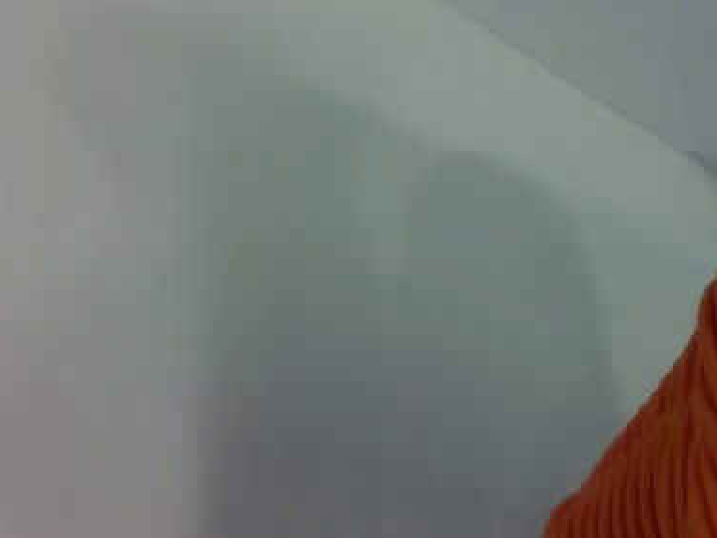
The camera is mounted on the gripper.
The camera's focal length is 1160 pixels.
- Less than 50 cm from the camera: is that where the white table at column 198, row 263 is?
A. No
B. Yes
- B. Yes
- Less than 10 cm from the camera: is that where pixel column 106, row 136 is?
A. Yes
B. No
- B. No
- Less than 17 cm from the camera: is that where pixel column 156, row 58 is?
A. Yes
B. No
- B. No
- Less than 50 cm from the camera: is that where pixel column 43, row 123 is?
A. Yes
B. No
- A. Yes
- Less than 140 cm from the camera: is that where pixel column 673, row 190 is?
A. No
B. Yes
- B. Yes
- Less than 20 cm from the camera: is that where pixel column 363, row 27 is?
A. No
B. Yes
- A. No
